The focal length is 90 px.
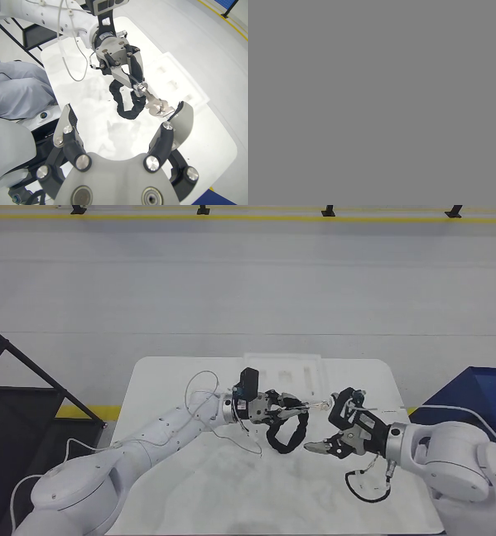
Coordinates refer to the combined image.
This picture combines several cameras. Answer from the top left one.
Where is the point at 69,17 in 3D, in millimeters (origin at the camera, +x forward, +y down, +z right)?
(221, -208, -131)

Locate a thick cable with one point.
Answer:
[125,113]

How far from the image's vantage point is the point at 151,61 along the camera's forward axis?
1.486ft

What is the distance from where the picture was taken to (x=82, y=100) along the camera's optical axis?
426mm

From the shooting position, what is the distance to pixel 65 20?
226 millimetres

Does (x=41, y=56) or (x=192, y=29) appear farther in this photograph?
(x=192, y=29)

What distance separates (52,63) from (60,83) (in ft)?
0.441

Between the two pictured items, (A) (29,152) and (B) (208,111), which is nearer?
(A) (29,152)

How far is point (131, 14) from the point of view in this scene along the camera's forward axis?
140.7cm

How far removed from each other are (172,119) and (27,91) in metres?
0.760

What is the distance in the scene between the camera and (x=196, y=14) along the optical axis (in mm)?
1462

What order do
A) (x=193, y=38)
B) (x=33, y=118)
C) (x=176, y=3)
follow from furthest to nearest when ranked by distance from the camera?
(x=176, y=3) → (x=193, y=38) → (x=33, y=118)

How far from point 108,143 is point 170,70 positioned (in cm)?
43.5

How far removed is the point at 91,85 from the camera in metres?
0.448

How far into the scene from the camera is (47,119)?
0.633 metres

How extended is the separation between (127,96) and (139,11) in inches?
70.02

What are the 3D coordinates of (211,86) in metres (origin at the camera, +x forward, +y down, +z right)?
(1.082, -0.144, 1.146)

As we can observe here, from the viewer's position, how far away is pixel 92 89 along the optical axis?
44.2 cm

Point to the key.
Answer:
(155, 107)
